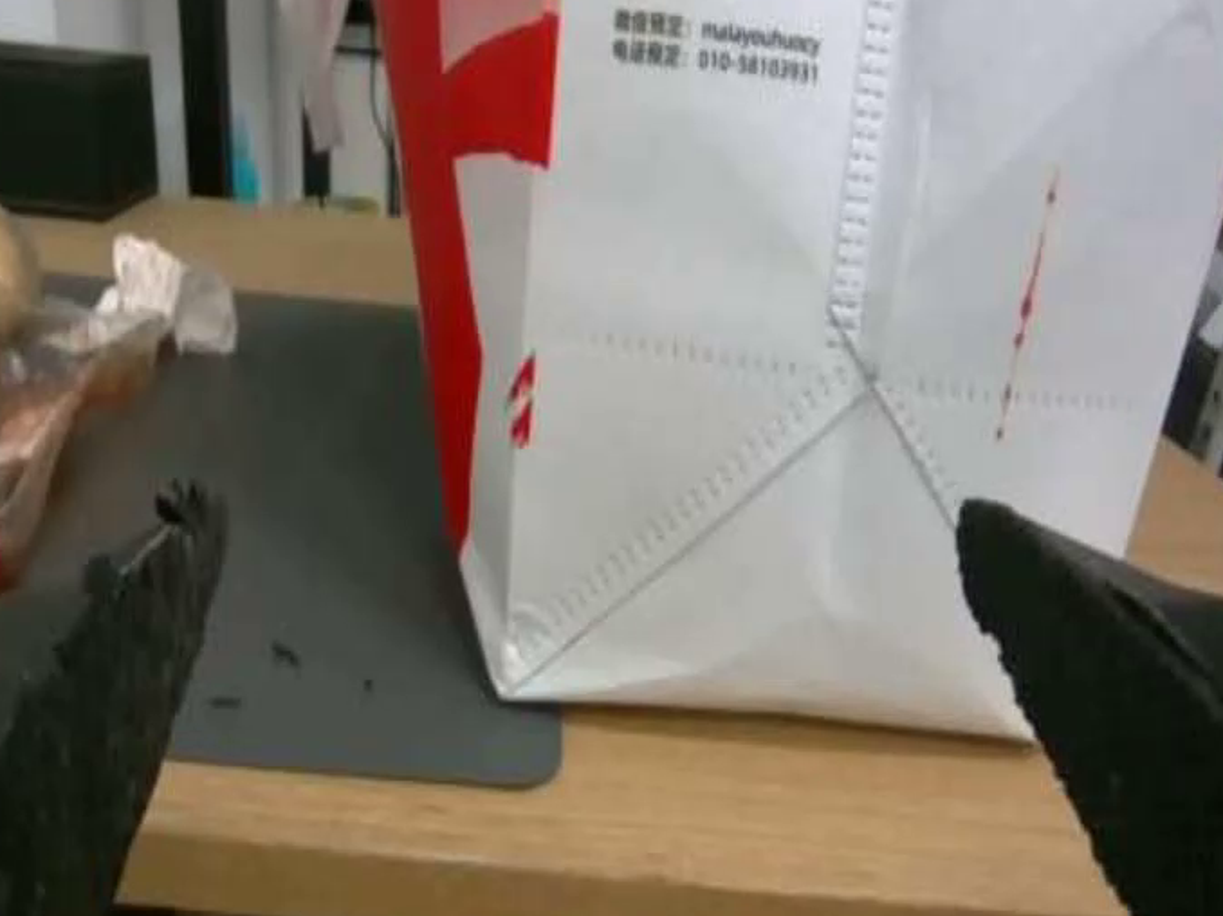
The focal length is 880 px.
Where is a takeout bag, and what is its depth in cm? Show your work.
Position in the image: (810, 289)
Opposite edges: (419, 306), (1195, 306)
Size in pixels = 1195 - 419 = 776 px
True size ≈ 24.4 cm
Depth = focal length × true size / size in pixels = 880 × 24.4 / 776 = 27.7 cm
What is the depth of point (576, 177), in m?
0.261
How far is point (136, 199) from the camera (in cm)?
82.1
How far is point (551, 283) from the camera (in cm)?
26.9
